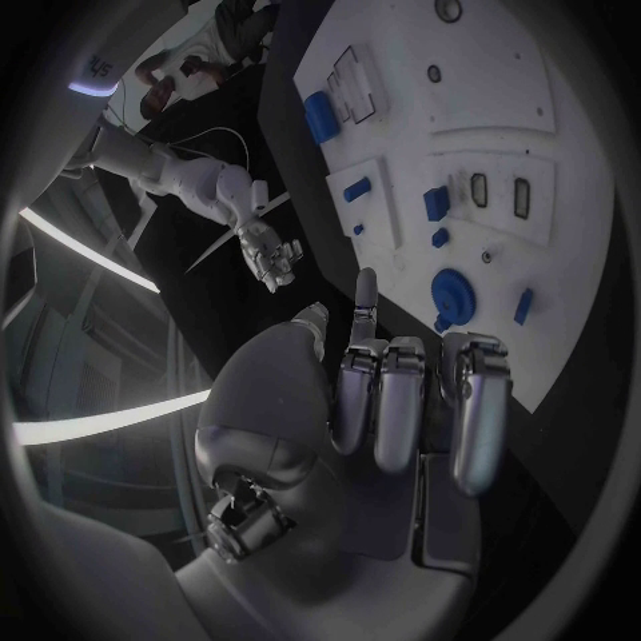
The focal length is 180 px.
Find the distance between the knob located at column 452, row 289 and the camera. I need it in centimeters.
That's 17.8 centimeters.
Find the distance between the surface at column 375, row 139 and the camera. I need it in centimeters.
That's 17.7 centimeters.
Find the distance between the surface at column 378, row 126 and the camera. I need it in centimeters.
That's 16.1 centimeters.
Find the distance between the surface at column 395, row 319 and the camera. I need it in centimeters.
That's 38.8 centimeters.
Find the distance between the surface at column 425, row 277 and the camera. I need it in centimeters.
That's 23.4 centimeters.
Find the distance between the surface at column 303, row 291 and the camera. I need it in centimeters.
That's 107.0 centimeters.
